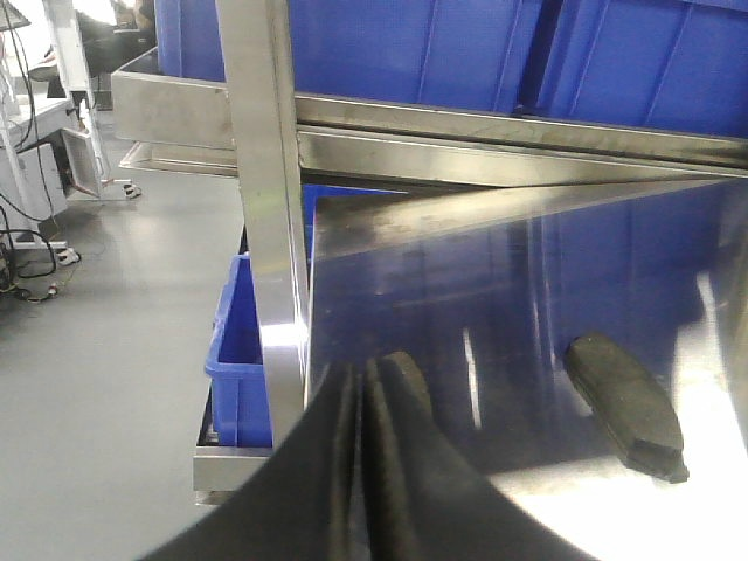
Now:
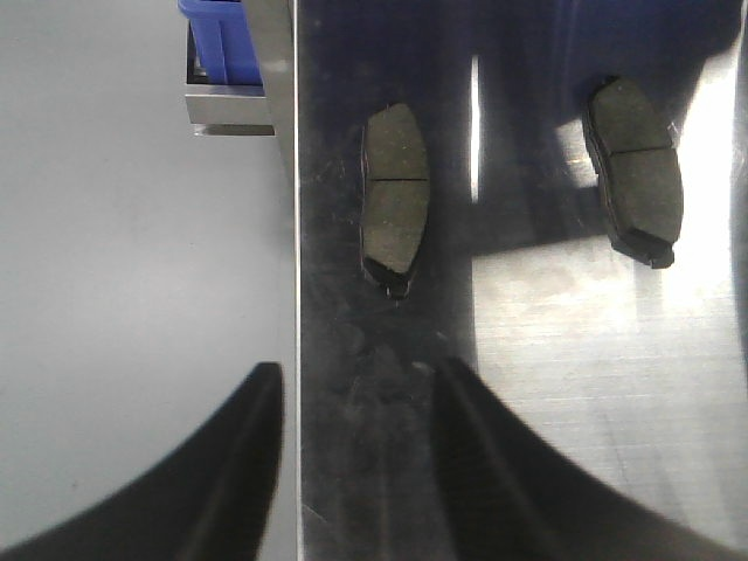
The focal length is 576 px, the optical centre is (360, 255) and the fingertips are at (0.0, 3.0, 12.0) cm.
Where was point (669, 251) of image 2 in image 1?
[681, 465]
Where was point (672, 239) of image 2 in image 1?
[678, 447]
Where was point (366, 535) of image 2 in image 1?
out of view
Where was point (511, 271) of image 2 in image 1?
[526, 488]
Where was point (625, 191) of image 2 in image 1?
[618, 410]
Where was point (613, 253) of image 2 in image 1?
[625, 470]
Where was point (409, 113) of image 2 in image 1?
[409, 358]
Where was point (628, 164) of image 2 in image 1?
[614, 390]
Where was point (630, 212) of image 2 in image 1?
[628, 426]
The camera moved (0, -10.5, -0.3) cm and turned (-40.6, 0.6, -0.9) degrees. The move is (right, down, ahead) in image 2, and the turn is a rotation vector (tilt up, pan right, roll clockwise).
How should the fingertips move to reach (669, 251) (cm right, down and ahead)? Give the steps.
In image 1: (681, 465)
Lens distortion: small
With the camera's turn undone = (681, 465) rotated by (40.6, -0.6, 0.9) degrees = (673, 44)
Parallax in y = 44 - 251 = -207 px
Pixels from centre = 44 - 255 = -211 px
Depth = (focal length · move down - pixels from centre · move ahead) / parallax = (576 · (-10.5) - (-211) · (-0.3)) / (-207) = (-6048 - 63.3) / (-207) = -6111.3 / (-207) = 29.5 cm
Right of the camera = (x - centre x) · depth / focal length = (669 - 360) · 29.5 / 576 = 15.8 cm
Down from the camera = (y - centre y) · depth / focal length = (251 - 255) · 29.5 / 576 = -0.2 cm
Offset = (right, down, depth) - fingertips = (15.8, -0.2, 29.5) - (0.0, 3.0, 12.0) = (15.8, -3.2, 17.5) cm
Between the fingers? no
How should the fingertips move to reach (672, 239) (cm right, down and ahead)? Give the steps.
In image 1: (678, 447)
Lens distortion: small
With the camera's turn undone = (678, 447) rotated by (40.6, -0.6, 0.9) degrees = (677, 26)
Parallax in y = 26 - 239 = -213 px
Pixels from centre = 26 - 255 = -229 px
Depth = (focal length · move down - pixels from centre · move ahead) / parallax = (576 · (-10.5) - (-229) · (-0.3)) / (-213) = (-6048 - 68.7) / (-213) = -6116.7 / (-213) = 28.7 cm
Right of the camera = (x - centre x) · depth / focal length = (672 - 360) · 28.7 / 576 = 15.5 cm
Down from the camera = (y - centre y) · depth / focal length = (239 - 255) · 28.7 / 576 = -0.8 cm
Offset = (right, down, depth) - fingertips = (15.5, -0.8, 28.7) - (0.0, 3.0, 12.0) = (15.5, -3.8, 16.7) cm
Between the fingers? no
